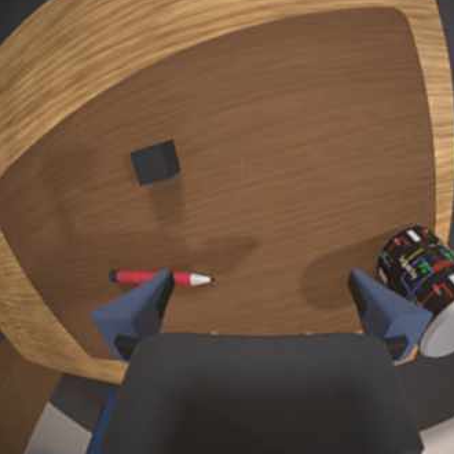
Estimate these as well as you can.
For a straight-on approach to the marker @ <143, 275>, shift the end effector 12.2 cm left and 5.9 cm down.
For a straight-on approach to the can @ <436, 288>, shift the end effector 12.6 cm right and 1.3 cm down.
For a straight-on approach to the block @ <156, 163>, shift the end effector 7.8 cm left and 5.9 cm up.
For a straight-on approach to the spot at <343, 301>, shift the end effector 9.1 cm right and 10.1 cm down.
